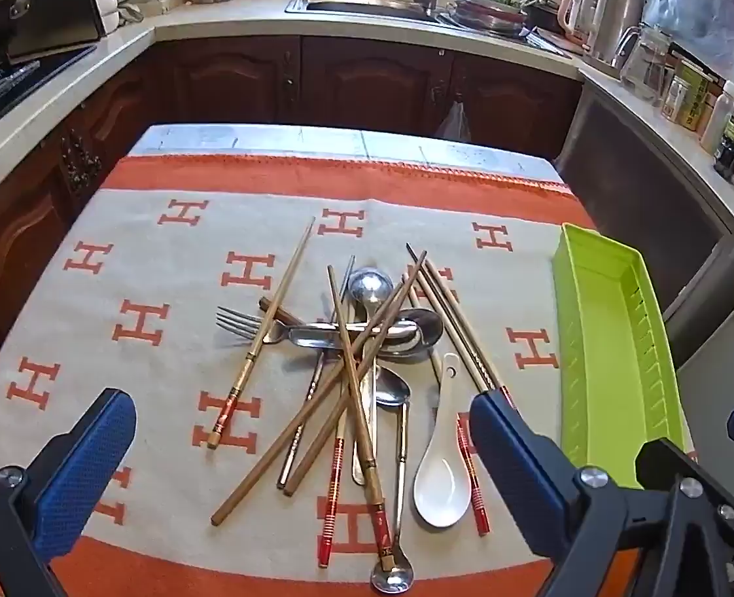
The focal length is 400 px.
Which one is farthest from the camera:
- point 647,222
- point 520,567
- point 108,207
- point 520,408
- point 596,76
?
point 596,76

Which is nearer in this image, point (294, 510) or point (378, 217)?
point (294, 510)

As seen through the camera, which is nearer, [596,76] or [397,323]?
[397,323]

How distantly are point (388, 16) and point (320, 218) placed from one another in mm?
828

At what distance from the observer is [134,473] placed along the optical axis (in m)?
0.226

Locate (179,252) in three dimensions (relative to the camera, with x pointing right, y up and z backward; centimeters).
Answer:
(-18.4, 4.5, -36.5)

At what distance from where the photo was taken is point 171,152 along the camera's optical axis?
48.4 cm

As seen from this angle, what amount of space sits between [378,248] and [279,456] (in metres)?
0.231

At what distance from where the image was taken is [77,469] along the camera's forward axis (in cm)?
6.6

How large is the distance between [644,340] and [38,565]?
0.476 metres

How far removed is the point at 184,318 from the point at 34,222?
0.354m

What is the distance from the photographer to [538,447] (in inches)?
3.35

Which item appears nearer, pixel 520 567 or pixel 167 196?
pixel 520 567

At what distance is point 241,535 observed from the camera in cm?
21.7

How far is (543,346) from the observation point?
35.6cm

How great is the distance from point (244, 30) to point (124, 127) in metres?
0.352

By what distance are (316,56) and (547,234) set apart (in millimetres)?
675

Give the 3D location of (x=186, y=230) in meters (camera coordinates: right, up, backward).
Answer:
(-0.188, 0.070, -0.386)

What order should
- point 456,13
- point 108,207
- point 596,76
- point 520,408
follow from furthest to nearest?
point 456,13 → point 596,76 → point 108,207 → point 520,408

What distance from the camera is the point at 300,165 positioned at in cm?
48.8

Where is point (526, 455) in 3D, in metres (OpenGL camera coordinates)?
(0.039, -0.037, -0.085)

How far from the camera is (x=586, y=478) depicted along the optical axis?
72 millimetres

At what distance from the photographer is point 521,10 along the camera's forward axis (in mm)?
918
